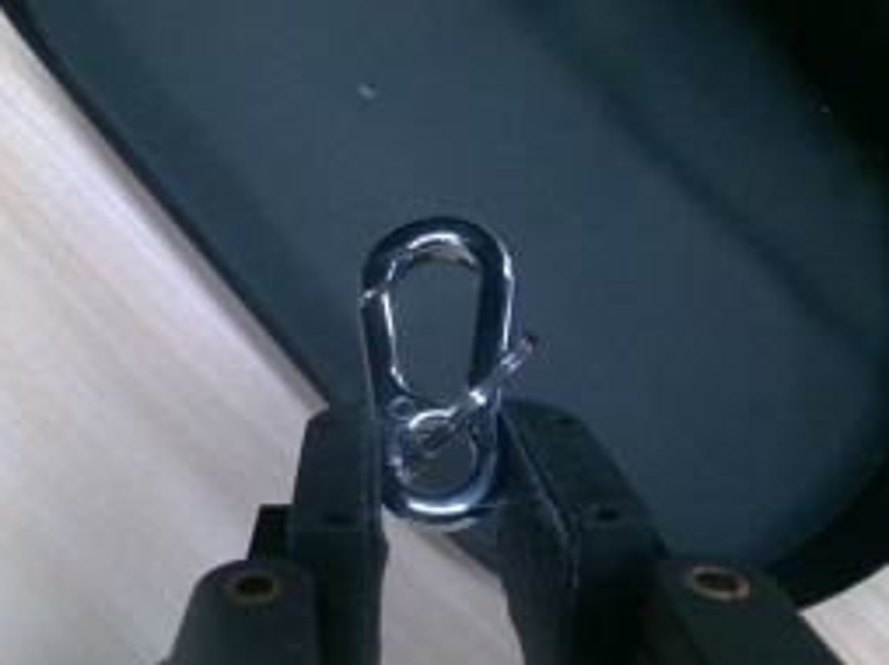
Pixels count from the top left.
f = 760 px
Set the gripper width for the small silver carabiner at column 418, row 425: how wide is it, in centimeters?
~2.1cm
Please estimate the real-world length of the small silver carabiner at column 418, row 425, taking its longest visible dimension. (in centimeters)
~4.3cm
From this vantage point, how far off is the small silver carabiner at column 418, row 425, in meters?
~0.104m
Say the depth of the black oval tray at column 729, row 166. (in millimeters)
~196mm
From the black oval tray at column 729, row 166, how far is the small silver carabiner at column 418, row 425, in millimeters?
~143mm
